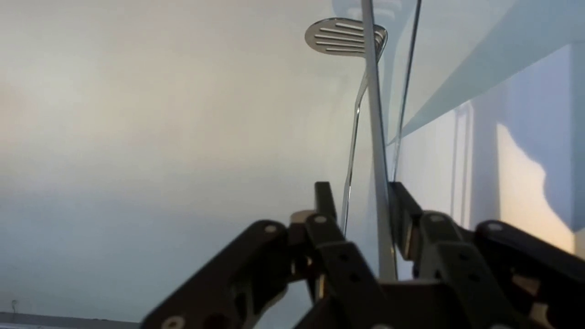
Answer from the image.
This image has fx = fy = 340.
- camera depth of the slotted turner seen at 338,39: 36.0 centimetres
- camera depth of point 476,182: 21.3 centimetres
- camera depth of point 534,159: 16.0 centimetres
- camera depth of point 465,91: 45.7 centimetres
